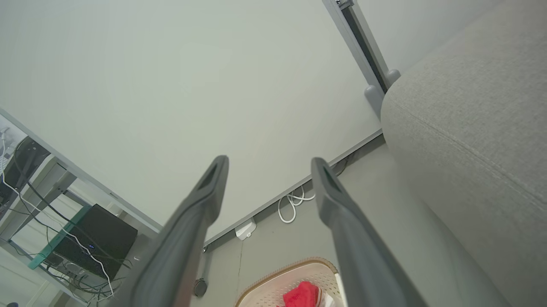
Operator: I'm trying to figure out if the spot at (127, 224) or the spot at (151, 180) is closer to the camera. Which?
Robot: spot at (151, 180)
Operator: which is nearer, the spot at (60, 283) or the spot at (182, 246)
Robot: spot at (182, 246)
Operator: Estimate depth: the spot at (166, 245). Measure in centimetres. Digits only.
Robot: 6.1
